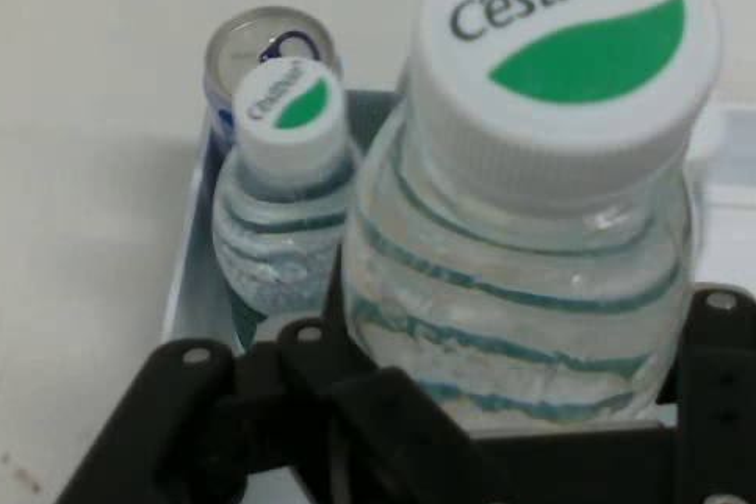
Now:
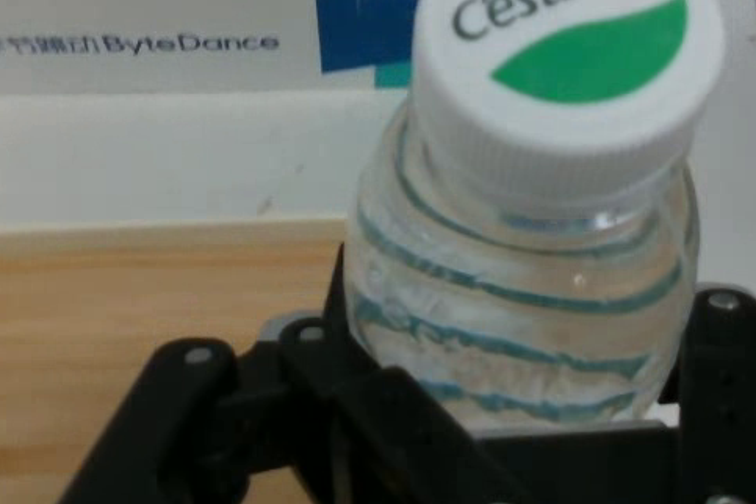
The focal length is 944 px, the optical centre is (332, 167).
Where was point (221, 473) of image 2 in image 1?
on the gripper
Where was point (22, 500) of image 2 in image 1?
out of view
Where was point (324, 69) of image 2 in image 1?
out of view
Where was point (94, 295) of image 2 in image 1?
out of view
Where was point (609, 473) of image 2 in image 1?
on the gripper
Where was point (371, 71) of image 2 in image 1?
out of view
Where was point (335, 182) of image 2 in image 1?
out of view
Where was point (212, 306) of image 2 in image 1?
out of view
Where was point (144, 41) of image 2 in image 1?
out of view
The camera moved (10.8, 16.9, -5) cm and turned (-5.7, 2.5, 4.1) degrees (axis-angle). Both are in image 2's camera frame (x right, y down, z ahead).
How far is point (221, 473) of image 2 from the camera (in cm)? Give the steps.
Match in image 1: it moves with the camera, so can't triangulate
Depth by eye ≈ 13.4 cm
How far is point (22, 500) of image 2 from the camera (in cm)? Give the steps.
Match in image 1: out of view, so can't triangulate
Depth by eye ≈ 35.0 cm
